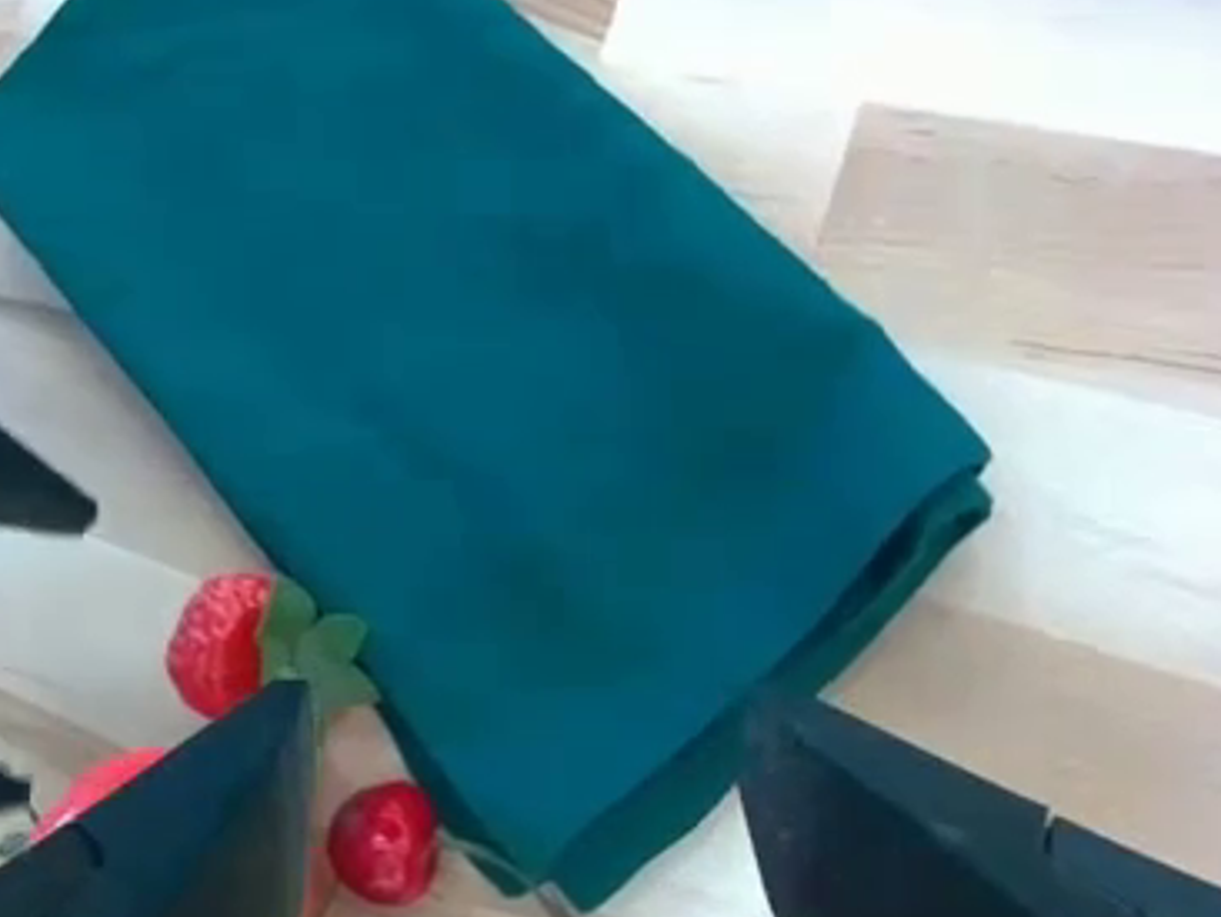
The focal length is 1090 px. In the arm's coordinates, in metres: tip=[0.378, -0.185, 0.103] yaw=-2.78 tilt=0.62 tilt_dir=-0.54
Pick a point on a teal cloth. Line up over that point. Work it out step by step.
Teal cloth: pixel (458, 381)
Spot straight below the gripper: (722, 706)
Error right in the image ≈ -0.053 m
Error up in the image ≈ 0.064 m
Image right, in the arm's axes = (cos(yaw), sin(yaw)) = (cos(-2.78), sin(-2.78)) = (-0.935, -0.354)
Image up, in the arm's axes = (-sin(yaw), cos(yaw)) = (0.354, -0.935)
Move = error right × image right + error up × image up = -0.053 × (-0.935, -0.354) + 0.064 × (0.354, -0.935) = (0.072, -0.041) m
Goal = tip + move = (0.378, -0.185) + (0.072, -0.041) = (0.450, -0.226) m
Length of the move = √(0.072² + (-0.041)²) = 0.083 m
Lined up before the move (within 0.02 m)? 0.083 ≥ 0.02, so no
